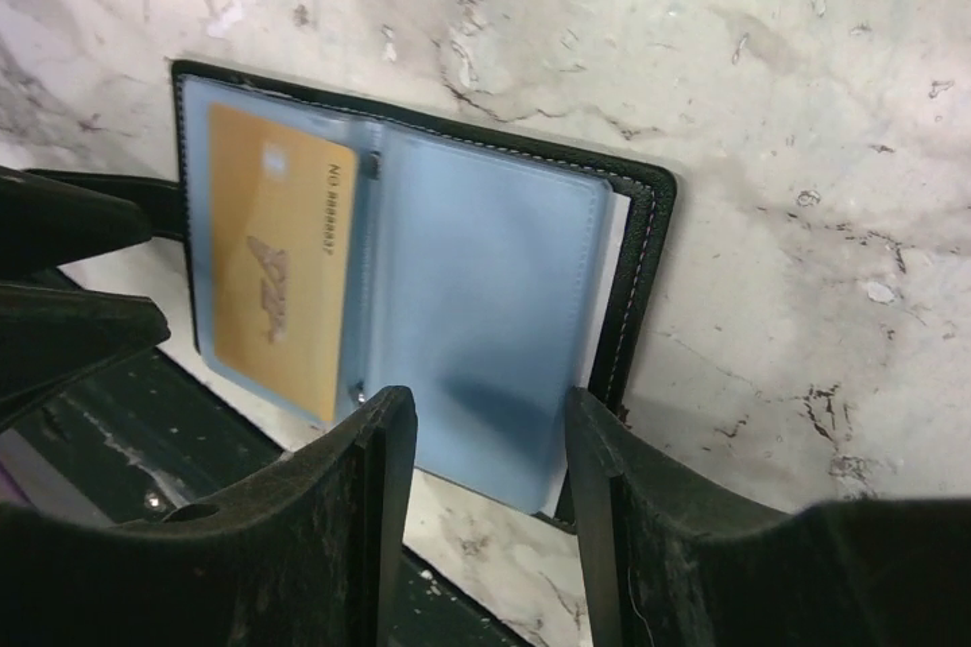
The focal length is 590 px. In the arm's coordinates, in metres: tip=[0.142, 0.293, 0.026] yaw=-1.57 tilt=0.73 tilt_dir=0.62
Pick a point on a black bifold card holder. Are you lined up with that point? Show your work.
Black bifold card holder: pixel (424, 250)
Where the gripper would land if lowered straight down: (500, 392)
Error right in the picture ≈ -0.021 m
Error up in the picture ≈ 0.037 m
Picture right, in the arm's axes = (cos(yaw), sin(yaw)) = (cos(-1.57), sin(-1.57)) = (0.001, -1.000)
Picture up, in the arm's axes = (-sin(yaw), cos(yaw)) = (1.000, 0.001)
Move = error right × picture right + error up × picture up = -0.021 × (0.001, -1.000) + 0.037 × (1.000, 0.001) = (0.037, 0.021) m
Target = tip + move = (0.142, 0.293) + (0.037, 0.021) = (0.179, 0.314) m
Distance to move = √(0.037² + 0.021²) = 0.043 m
Lined up (within 0.02 m)? 0.043 ≥ 0.02, so no
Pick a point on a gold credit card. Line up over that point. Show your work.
Gold credit card: pixel (285, 171)
Where the gripper would land if lowered straight down: (500, 392)
Error right in the picture ≈ -0.061 m
Error up in the picture ≈ 0.056 m
Picture right, in the arm's axes = (cos(yaw), sin(yaw)) = (cos(-1.57), sin(-1.57)) = (0.001, -1.000)
Picture up, in the arm's axes = (-sin(yaw), cos(yaw)) = (1.000, 0.001)
Move = error right × picture right + error up × picture up = -0.061 × (0.001, -1.000) + 0.056 × (1.000, 0.001) = (0.056, 0.061) m
Target = tip + move = (0.142, 0.293) + (0.056, 0.061) = (0.198, 0.354) m
Distance to move = √(0.056² + 0.061²) = 0.083 m
Already lined up (within 0.02 m)? 0.083 ≥ 0.02, so no
